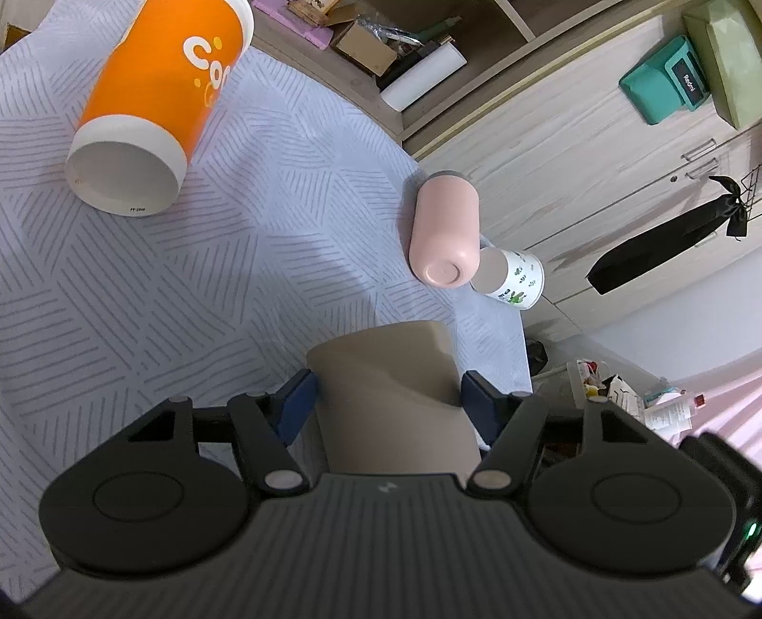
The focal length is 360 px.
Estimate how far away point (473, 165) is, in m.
0.613
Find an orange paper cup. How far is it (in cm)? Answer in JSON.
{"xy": [157, 89], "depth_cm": 10.4}
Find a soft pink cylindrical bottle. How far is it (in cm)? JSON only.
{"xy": [443, 256], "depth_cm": 27.0}
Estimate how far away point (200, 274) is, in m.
0.158
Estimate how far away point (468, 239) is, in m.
0.277
